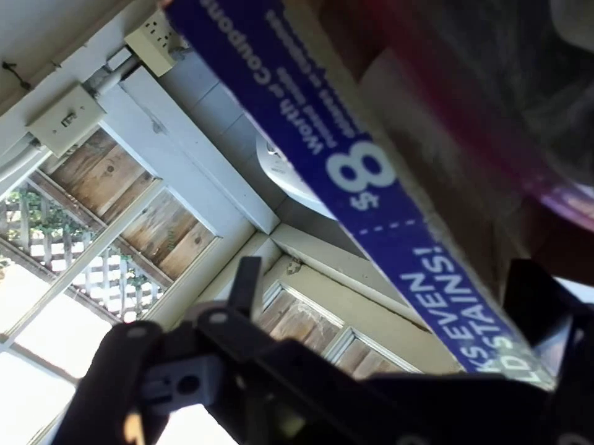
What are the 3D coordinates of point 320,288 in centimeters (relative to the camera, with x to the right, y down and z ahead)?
(4.6, 13.3, 91.0)

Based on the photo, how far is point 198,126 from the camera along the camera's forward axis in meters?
0.949

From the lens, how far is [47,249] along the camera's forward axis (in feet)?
7.448

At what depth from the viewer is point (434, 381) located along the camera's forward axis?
9.5 centimetres

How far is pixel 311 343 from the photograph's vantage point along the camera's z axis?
0.856m

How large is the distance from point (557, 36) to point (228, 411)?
14.4 centimetres

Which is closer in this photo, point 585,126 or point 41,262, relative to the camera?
point 585,126

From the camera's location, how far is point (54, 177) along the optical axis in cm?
224.2

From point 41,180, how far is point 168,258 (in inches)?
30.27

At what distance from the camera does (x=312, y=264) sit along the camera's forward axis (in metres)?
0.937

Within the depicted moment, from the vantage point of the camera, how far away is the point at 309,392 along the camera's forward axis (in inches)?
3.23

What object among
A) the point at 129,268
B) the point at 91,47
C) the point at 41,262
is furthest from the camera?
the point at 129,268

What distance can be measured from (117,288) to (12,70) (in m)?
1.929

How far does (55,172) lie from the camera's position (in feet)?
7.346

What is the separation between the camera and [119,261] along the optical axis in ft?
8.130

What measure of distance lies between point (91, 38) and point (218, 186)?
358 mm

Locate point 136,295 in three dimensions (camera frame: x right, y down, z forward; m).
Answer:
(-0.912, 0.414, 2.573)

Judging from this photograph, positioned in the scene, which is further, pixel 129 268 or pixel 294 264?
pixel 129 268

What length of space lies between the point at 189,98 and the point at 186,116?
0.062 meters

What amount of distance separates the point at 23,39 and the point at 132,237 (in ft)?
6.015

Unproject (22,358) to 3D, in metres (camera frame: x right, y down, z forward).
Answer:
(-0.545, 0.271, 0.899)

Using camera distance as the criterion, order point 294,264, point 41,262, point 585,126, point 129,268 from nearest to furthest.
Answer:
point 585,126
point 294,264
point 41,262
point 129,268

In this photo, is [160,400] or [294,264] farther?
[294,264]
